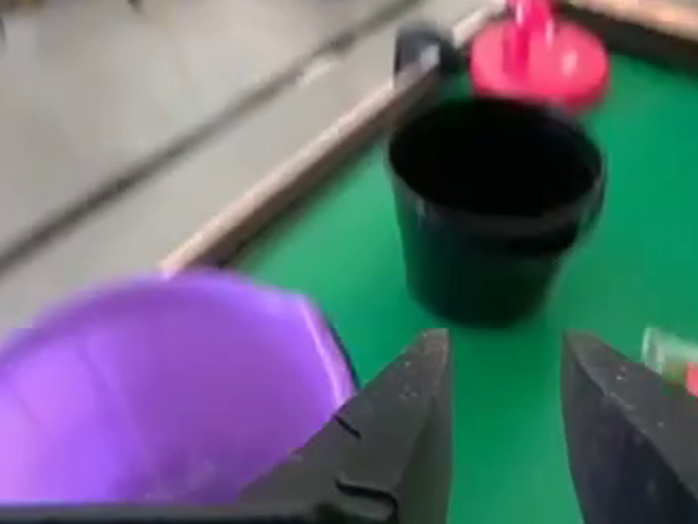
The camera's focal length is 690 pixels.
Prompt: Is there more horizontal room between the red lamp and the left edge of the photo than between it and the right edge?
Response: yes

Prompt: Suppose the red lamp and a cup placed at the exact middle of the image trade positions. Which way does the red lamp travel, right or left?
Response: left

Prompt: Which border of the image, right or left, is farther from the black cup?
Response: left

